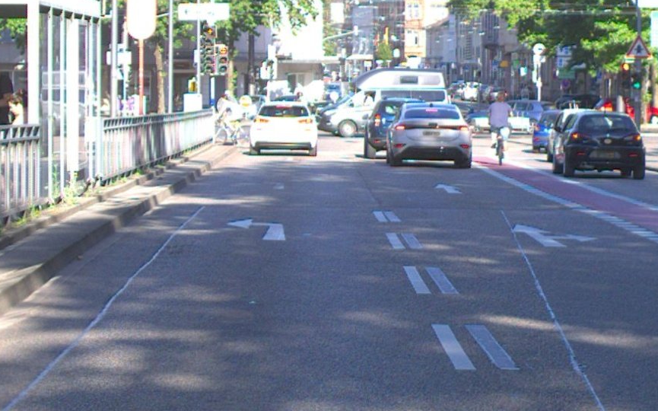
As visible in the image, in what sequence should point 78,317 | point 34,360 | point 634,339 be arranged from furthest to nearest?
point 78,317 > point 634,339 > point 34,360

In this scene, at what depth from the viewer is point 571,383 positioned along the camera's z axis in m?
14.3

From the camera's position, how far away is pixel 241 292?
20.1 m

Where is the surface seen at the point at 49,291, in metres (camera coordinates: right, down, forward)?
(-2.14, 0.66, 19.97)

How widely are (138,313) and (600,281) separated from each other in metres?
5.28

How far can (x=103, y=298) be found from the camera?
19.4 meters

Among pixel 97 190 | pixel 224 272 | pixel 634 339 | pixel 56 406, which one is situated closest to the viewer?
pixel 56 406

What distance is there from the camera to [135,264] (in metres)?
22.8

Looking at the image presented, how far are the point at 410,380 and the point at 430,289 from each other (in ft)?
21.5

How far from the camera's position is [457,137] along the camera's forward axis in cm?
5956

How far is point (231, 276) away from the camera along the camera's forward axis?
2169cm

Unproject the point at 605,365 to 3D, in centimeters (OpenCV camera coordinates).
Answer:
(161, 93, 1518)

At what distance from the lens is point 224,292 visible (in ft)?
66.0

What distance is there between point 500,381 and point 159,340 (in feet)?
9.21

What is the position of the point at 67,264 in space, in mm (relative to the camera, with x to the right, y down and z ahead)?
(-2148, 478, 21393)

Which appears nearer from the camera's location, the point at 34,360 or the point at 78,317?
the point at 34,360

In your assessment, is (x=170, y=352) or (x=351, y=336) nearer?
(x=170, y=352)

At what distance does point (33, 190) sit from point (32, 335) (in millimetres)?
8727

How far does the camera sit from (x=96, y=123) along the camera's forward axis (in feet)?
106

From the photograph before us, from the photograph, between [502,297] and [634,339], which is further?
[502,297]

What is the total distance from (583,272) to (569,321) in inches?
189

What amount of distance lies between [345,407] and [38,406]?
153 cm

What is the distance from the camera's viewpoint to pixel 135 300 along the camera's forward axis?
19.4m
